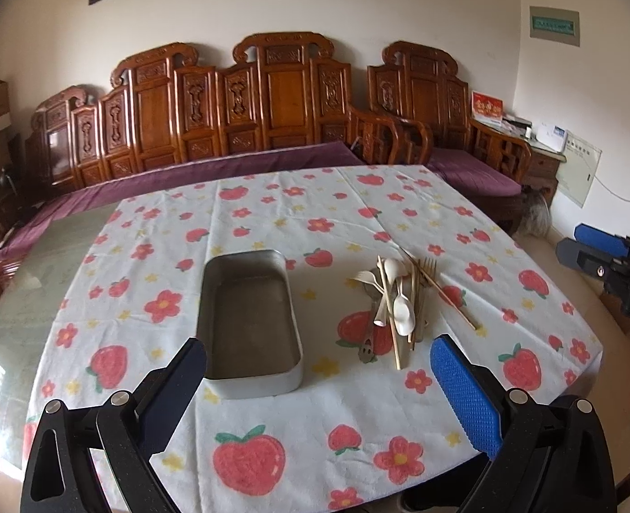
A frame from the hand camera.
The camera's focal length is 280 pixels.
Q: Report the depth value at the spot at <338, 102>.
A: about 1.302m
Q: Report the depth value at the spot at <166, 128>.
A: about 1.180m
Q: Report the depth value at the spot at <235, 285>.
A: about 0.432m
Q: Report the depth value at the spot at <158, 417>.
A: about 0.067m
Q: Report the depth value at the spot at <341, 249>.
A: about 0.510m
